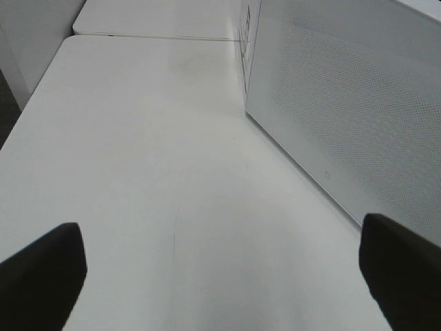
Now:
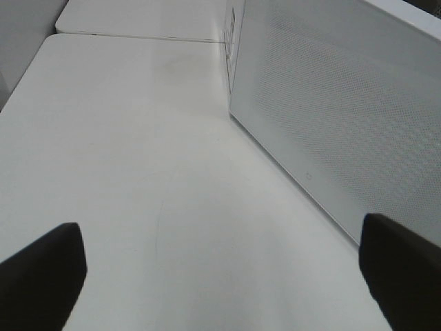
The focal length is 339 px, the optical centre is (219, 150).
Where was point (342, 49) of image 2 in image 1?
[361, 45]
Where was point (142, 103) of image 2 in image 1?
[158, 103]
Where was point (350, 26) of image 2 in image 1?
[369, 22]
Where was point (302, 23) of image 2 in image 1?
[319, 20]
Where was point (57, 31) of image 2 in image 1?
[74, 32]
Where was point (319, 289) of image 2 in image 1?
[338, 289]
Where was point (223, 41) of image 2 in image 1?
[238, 40]
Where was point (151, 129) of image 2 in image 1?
[167, 129]
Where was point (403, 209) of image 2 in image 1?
[425, 209]
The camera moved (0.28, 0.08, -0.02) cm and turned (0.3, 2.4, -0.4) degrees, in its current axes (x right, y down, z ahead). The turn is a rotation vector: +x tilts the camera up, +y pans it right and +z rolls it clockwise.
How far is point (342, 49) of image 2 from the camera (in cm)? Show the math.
Same point in image 1: (361, 45)
Lens distortion: small
With the camera's turn undone = (361, 45) rotated by (-0.3, -2.4, 0.4) degrees = (345, 50)
Disparity in x = 345 - 342 = 3 px, too small to triangulate
Depth ≈ 32.2 cm
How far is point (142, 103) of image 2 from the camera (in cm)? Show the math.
Same point in image 1: (158, 103)
Lens distortion: small
With the camera's turn undone = (158, 103) rotated by (-0.3, -2.4, 0.4) degrees = (144, 104)
Disparity in x = 144 - 142 = 2 px, too small to triangulate
Depth ≈ 54.7 cm
